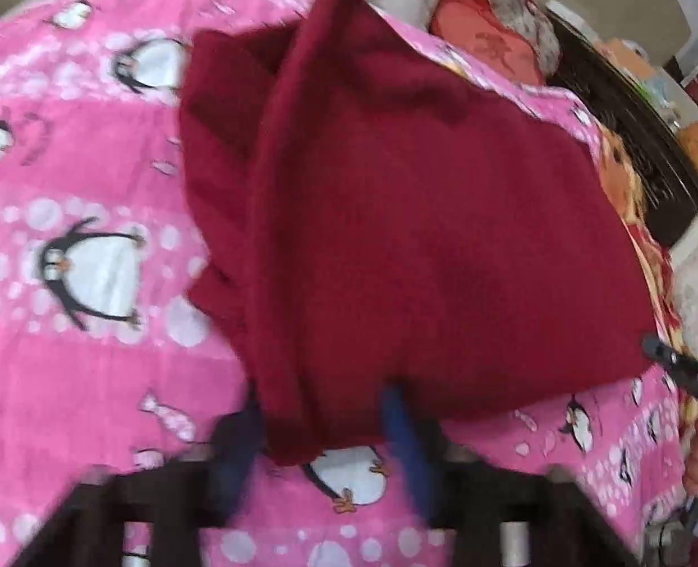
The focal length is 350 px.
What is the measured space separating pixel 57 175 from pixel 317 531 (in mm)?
198

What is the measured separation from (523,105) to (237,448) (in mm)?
415

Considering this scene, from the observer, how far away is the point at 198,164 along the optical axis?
0.438 ft

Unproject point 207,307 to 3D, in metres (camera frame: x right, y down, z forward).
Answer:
(-0.056, 0.009, 0.129)

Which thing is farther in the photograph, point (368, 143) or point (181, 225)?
point (368, 143)

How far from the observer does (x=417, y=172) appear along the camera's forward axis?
16.8cm

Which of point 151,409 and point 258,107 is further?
point 258,107

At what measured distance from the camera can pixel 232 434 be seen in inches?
3.33

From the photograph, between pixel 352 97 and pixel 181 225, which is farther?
pixel 352 97

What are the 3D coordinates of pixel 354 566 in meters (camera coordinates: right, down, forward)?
(0.005, 0.116, 0.107)

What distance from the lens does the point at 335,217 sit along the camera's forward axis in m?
0.139

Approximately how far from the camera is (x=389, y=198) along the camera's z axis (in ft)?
0.502

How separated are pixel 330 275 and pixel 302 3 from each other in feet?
0.832

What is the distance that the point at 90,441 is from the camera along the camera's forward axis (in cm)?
8.8

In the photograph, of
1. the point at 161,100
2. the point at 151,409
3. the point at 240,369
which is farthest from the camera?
the point at 161,100

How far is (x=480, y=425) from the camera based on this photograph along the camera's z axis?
0.161 m

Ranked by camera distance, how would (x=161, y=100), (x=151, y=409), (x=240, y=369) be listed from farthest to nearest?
(x=161, y=100), (x=240, y=369), (x=151, y=409)

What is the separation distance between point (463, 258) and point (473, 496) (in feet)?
0.362

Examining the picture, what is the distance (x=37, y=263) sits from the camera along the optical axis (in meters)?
0.100

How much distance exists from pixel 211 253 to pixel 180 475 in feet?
0.307

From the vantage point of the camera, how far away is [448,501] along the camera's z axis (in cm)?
6.4

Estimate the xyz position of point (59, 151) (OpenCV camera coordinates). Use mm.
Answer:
(-144, -70, 118)
